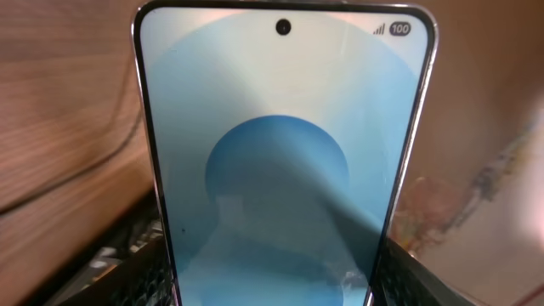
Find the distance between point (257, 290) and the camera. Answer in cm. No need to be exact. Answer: 10 cm
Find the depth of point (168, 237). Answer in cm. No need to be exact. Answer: 9 cm
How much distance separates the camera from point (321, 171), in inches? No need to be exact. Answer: 3 in
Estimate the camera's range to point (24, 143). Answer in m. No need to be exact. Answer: 0.18 m
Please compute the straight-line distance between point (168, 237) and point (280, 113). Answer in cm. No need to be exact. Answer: 5 cm
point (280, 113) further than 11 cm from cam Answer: nope
